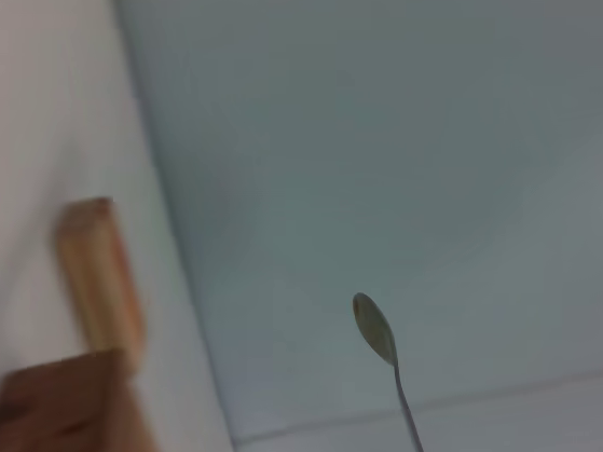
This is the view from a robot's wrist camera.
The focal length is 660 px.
1. Which is the closer of the two, pixel [536, 166] or pixel [507, 422]?
pixel [536, 166]
2. Next: pixel [179, 386] or pixel [233, 158], which is closer to the camera?
pixel [179, 386]
3. Quick sanity check: pixel [433, 411] more than 86 centimetres out from the camera?
no
4. Depth of pixel [177, 240] from the viewer? Use centimetres.
around 44.1 centimetres
5. Is pixel [187, 330] more than 78 centimetres from where the picture was taken?
no
6. How far is pixel [507, 422] to pixel [433, 411]? Use centimetres.
around 6.7 centimetres
